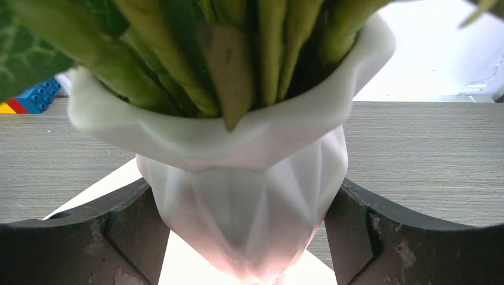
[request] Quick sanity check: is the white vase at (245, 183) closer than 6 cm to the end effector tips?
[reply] no
